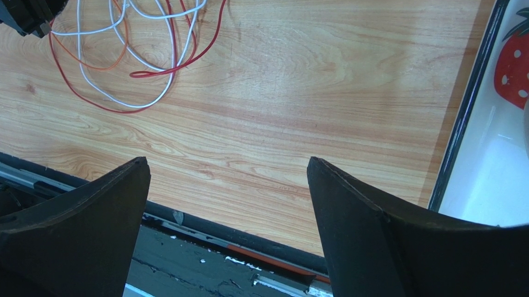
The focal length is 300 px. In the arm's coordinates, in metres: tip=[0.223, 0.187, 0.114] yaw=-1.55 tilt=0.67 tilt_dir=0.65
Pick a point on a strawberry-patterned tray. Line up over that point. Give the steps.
Strawberry-patterned tray: pixel (480, 194)
Spot straight below the gripper: (284, 109)
Offset right in the picture ≈ 0.134 m
Offset up in the picture ≈ -0.041 m
Picture right, in the arm's axes = (cos(yaw), sin(yaw)) = (cos(-1.55), sin(-1.55)) = (0.021, -1.000)
Picture up, in the arm's axes = (-sin(yaw), cos(yaw)) = (1.000, 0.021)
Move = offset right × picture right + offset up × picture up = 0.134 × (0.021, -1.000) + (-0.041) × (1.000, 0.021) = (-0.038, -0.135) m
New position = tip + move = (0.223, 0.187) + (-0.038, -0.135) = (0.185, 0.052) m
Distance to move = √((-0.038)² + (-0.135)²) = 0.140 m
Lined up before the move (within 0.02 m)? 0.140 ≥ 0.02, so no
